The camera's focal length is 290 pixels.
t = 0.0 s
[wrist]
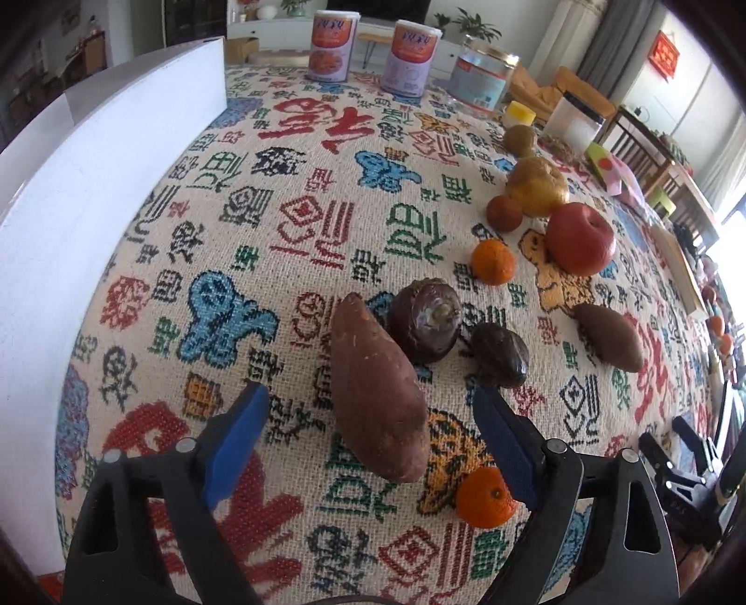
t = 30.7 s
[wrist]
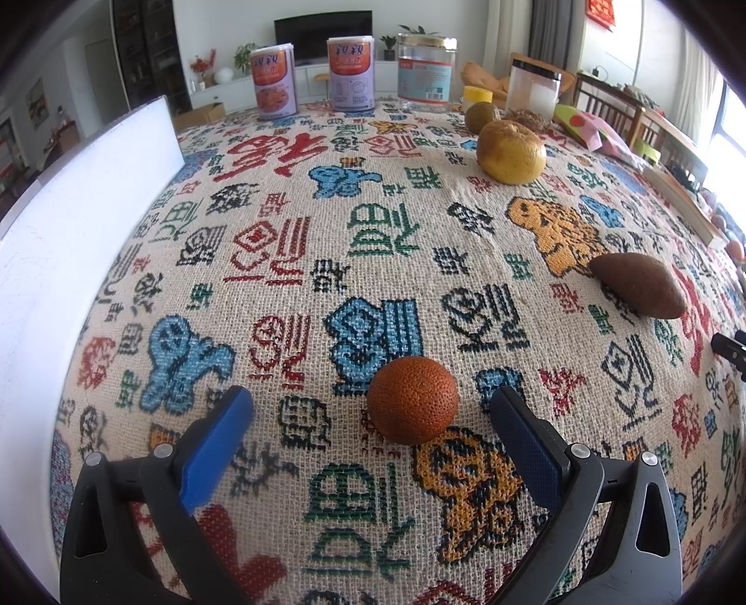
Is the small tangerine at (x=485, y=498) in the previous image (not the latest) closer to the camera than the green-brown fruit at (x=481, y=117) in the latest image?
yes

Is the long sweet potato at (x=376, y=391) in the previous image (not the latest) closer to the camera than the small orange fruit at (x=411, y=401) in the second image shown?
no

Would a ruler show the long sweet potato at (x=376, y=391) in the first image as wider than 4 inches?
no

